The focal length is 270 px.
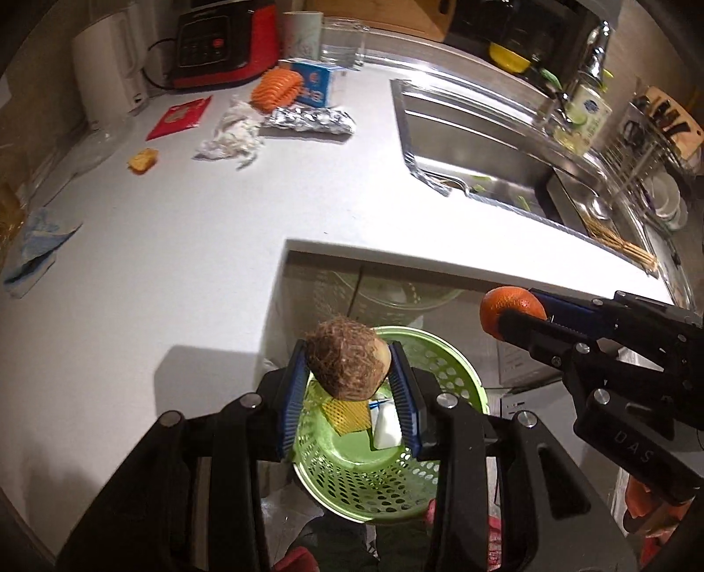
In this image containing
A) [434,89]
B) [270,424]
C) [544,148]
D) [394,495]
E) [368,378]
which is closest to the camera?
[270,424]

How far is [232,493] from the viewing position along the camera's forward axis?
4.2 centimetres

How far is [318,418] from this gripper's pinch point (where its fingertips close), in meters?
0.45

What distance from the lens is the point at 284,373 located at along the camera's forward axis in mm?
92

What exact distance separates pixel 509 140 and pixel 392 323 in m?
0.57

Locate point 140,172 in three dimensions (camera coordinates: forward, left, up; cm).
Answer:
(24.4, 25.9, 14.3)

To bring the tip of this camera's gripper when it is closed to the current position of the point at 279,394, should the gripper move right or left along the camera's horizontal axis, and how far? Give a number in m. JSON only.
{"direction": "left", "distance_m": 0.022}

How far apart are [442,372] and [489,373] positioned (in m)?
0.82

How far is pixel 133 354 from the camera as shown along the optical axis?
15.2 centimetres

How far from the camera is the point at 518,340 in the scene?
11.3 centimetres

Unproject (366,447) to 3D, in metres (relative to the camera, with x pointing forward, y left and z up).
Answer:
(0.508, -0.042, -0.346)

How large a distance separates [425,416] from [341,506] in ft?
0.91

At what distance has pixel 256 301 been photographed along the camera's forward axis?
0.610 ft

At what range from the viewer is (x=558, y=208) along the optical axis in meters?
0.54

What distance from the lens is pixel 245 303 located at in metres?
0.18

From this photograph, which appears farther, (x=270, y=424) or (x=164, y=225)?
(x=164, y=225)

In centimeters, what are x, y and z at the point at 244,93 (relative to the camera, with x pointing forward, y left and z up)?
(35.7, 17.7, 33.2)

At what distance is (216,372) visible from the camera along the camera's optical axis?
0.16m

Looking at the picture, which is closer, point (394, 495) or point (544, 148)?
point (394, 495)

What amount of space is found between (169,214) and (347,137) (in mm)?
223

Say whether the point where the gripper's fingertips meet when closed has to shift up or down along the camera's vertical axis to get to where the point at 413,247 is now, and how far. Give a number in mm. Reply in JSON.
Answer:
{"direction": "up", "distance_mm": 68}

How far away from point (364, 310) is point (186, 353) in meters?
0.24

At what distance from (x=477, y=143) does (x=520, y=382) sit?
972mm

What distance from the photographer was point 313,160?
0.27 m

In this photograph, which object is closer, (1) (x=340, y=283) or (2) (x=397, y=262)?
(2) (x=397, y=262)

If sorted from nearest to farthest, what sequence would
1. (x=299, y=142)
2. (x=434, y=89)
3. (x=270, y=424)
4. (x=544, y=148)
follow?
1. (x=270, y=424)
2. (x=299, y=142)
3. (x=434, y=89)
4. (x=544, y=148)

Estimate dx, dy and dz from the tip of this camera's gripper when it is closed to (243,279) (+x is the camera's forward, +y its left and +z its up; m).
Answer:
(0.063, 0.078, 0.040)
